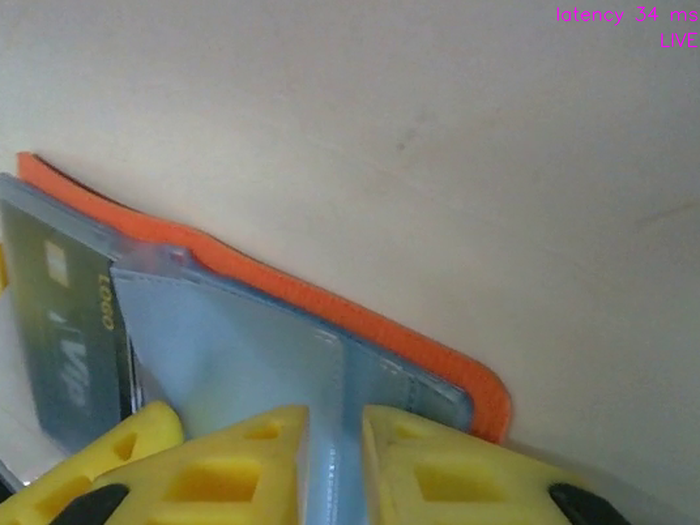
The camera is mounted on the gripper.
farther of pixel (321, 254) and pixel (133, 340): pixel (133, 340)
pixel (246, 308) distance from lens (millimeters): 100
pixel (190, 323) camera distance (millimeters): 109
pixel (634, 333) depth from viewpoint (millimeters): 66
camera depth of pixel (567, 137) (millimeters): 63
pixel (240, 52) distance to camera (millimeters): 88
